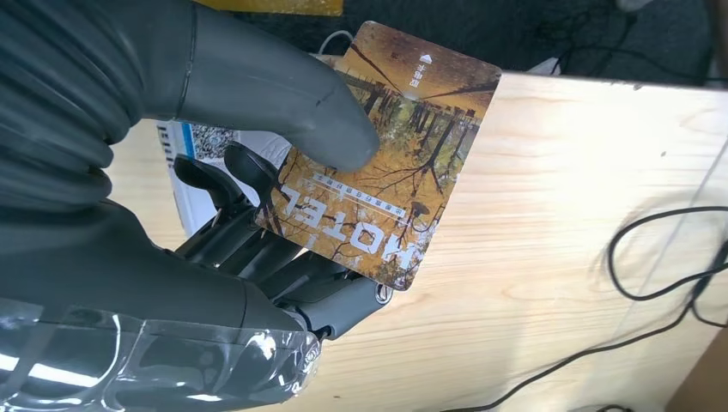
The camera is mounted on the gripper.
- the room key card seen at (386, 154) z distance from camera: 0.129 m
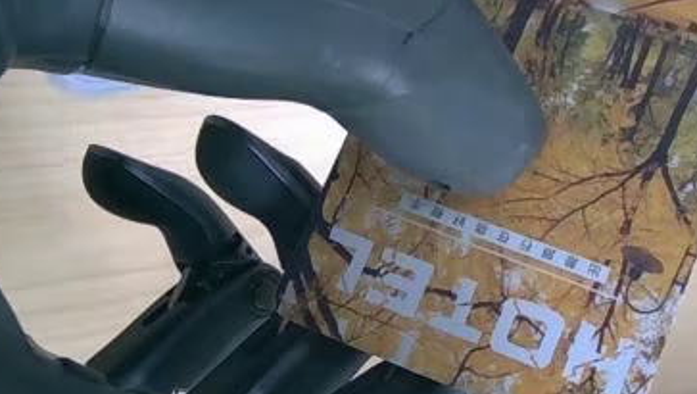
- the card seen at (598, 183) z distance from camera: 0.125 m
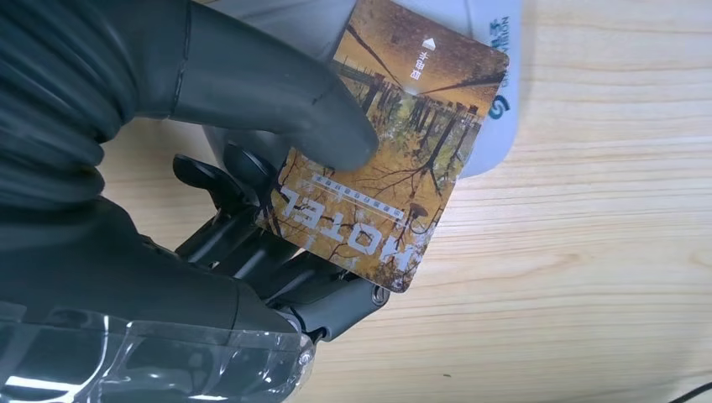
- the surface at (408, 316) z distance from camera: 0.245 m
